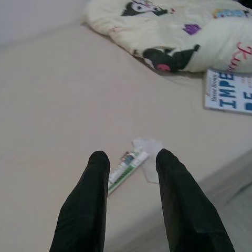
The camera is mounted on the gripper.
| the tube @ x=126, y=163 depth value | 44.7 centimeters |
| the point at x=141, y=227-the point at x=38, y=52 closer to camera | The point at x=141, y=227 |
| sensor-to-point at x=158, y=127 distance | 52.4 centimeters |
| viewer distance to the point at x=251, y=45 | 55.6 centimeters |
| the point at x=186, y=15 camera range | 84.2 centimeters |
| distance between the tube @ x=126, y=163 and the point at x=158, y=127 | 13.2 centimeters |
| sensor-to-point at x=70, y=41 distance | 84.3 centimeters |
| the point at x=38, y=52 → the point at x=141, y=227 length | 72.1 centimeters |
